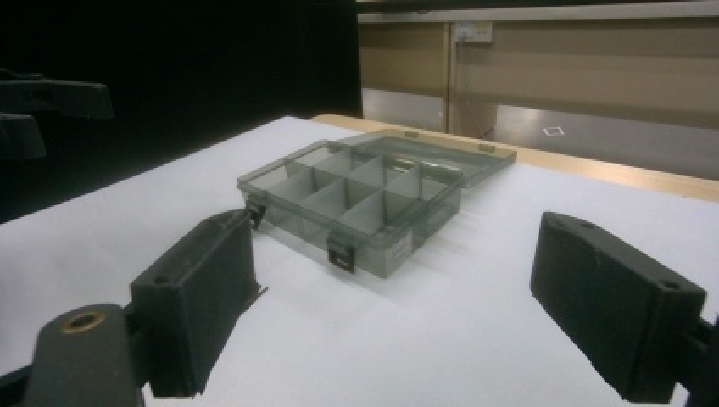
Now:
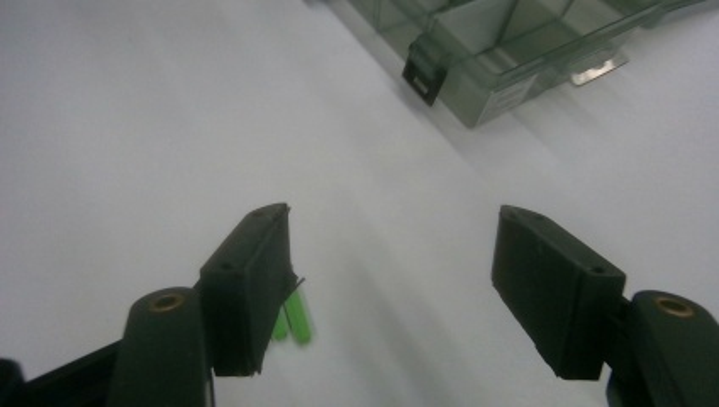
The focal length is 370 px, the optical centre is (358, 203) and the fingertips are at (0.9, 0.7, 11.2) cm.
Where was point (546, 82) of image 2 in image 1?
[422, 233]
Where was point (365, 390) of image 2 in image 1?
out of view
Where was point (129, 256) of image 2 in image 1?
out of view
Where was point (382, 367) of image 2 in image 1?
out of view
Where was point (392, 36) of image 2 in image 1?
[316, 239]
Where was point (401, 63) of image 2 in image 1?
[325, 253]
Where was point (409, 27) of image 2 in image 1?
[324, 231]
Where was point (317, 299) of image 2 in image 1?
out of view
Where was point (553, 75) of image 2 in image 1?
[423, 228]
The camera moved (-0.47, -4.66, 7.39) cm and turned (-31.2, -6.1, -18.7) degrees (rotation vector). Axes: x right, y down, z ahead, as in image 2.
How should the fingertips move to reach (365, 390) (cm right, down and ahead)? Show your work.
Match in image 1: out of view, so can't triangulate
Depth by eye ≈ 14.5 cm
Right of the camera = (x − centre x) × depth / focal length = (365 − 358) × 14.5 / 370 = 0.3 cm
Down from the camera = (y − centre y) × depth / focal length = (390 − 203) × 14.5 / 370 = 7.3 cm
Offset = (right, down, depth) − fingertips = (0.3, 7.3, 14.5) − (0.9, 0.7, 11.2) = (-0.6, 6.6, 3.3) cm
Between the fingers? no
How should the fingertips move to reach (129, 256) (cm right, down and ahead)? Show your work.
Match in image 1: out of view, so can't triangulate
Depth by eye ≈ 16.5 cm
Right of the camera = (x − centre x) × depth / focal length = (129 − 358) × 16.5 / 370 = -10.2 cm
Down from the camera = (y − centre y) × depth / focal length = (256 − 203) × 16.5 / 370 = 2.4 cm
Offset = (right, down, depth) − fingertips = (-10.2, 2.4, 16.5) − (0.9, 0.7, 11.2) = (-11.1, 1.7, 5.3) cm
Between the fingers? no
